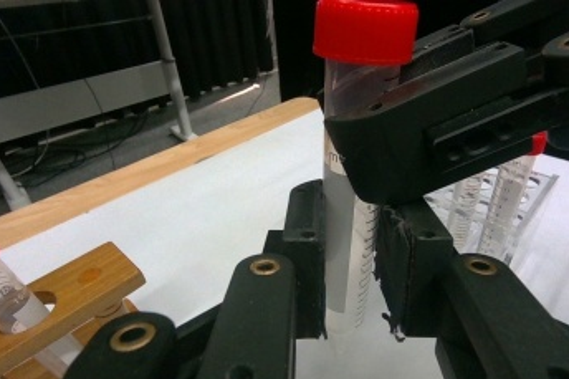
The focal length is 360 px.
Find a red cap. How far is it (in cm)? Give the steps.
Pixel: (364, 28)
Edge pixels: (315, 33), (414, 33)
Span in pixels = 414 - 315 = 99 px
True span ~ 1.8 cm
Depth = focal length * true span / span in pixels = 360 * 1.8 / 99 = 6.5 cm
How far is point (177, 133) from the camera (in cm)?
182.6
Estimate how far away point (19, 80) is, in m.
1.539
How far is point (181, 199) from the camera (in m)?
0.366
